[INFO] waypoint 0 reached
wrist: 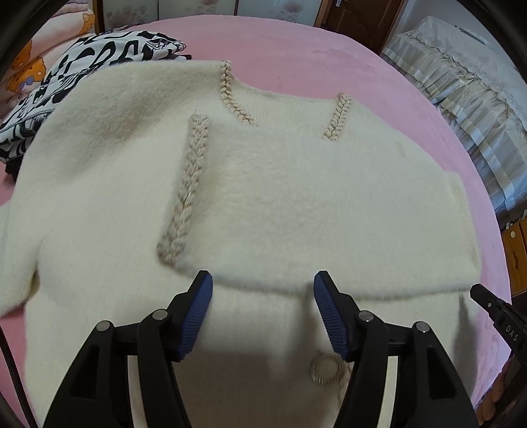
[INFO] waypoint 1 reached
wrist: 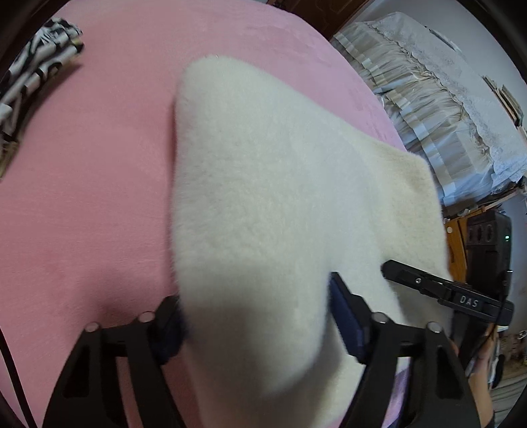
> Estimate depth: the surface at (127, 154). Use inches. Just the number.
5.1
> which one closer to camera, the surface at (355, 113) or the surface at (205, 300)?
surface at (205, 300)
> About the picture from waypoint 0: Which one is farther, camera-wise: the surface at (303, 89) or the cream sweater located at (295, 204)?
surface at (303, 89)
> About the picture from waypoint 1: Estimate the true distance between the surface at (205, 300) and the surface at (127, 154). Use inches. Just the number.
4.9
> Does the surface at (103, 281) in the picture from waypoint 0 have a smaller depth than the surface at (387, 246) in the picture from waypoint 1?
yes
